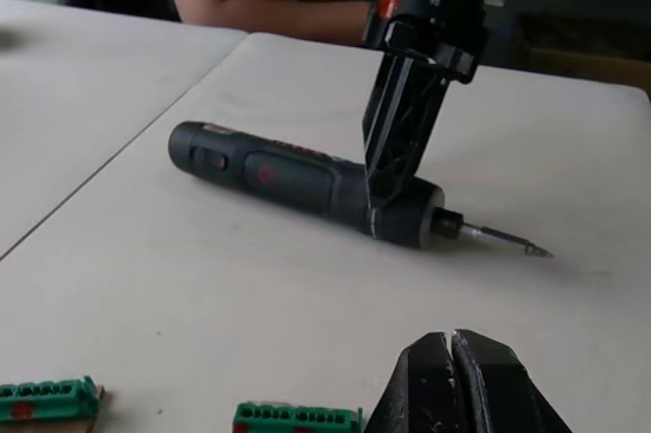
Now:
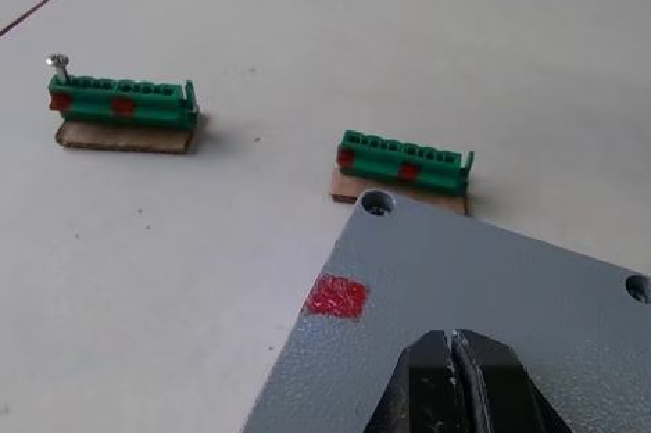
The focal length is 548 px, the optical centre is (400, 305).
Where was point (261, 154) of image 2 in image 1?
[163, 429]
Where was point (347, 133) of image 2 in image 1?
[240, 407]
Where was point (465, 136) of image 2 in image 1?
[362, 375]
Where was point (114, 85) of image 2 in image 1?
[14, 390]
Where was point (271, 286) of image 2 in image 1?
out of view
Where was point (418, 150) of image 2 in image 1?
[309, 414]
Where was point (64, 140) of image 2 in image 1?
out of view
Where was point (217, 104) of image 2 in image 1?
[120, 380]
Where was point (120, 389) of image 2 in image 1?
out of view
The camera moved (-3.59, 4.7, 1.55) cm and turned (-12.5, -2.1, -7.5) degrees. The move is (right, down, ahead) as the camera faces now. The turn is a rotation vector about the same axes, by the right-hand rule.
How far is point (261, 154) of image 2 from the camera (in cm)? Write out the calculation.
Same point in image 1: (163, 429)
Lens distortion: small
With the camera's turn undone = (163, 429) rotated by (12.5, 2.1, 7.5) degrees = (185, 277)
Parallax in y = 277 - 154 = 123 px
Pixels from centre = 277 - 305 = -28 px
Depth = (focal length · move down - pixels from centre · move ahead) / parallax = (548 · 4.7 - (-28) · 1.55) / 123 = (2575.6 - (-43.4)) / 123 = 2619 / 123 = 21.3 cm
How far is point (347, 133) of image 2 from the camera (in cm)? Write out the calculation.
Same point in image 1: (240, 407)
Lens distortion: small
With the camera's turn undone = (240, 407) rotated by (12.5, 2.1, 7.5) degrees = (260, 266)
Parallax in y = 266 - 133 = 133 px
Pixels from centre = 266 - 305 = -39 px
Depth = (focal length · move down - pixels from centre · move ahead) / parallax = (548 · 4.7 - (-39) · 1.55) / 133 = (2575.6 - (-60.45)) / 133 = 2636.05 / 133 = 19.8 cm
